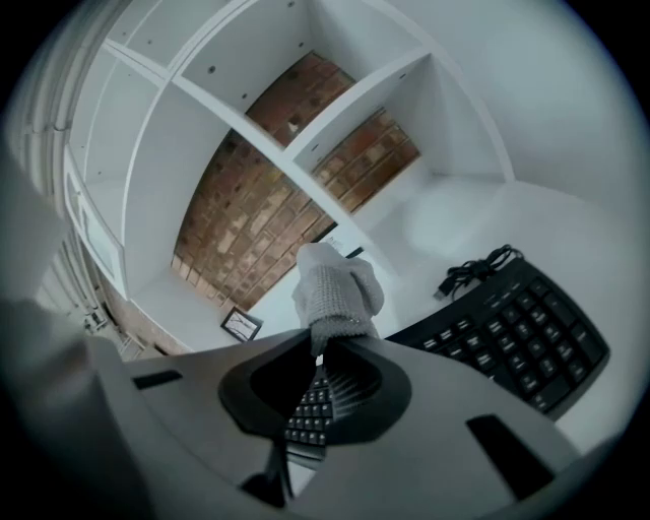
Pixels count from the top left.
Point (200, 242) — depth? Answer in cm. It's roughly 56 centimeters from the lens.
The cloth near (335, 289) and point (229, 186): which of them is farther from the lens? My answer is point (229, 186).
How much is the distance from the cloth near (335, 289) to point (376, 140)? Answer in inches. Around 19 inches, point to point.
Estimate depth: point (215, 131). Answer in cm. Maybe 28 centimeters.
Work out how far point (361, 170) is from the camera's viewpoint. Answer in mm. Depth: 434 millimeters.
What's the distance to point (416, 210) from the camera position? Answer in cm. 32 centimeters, roughly.
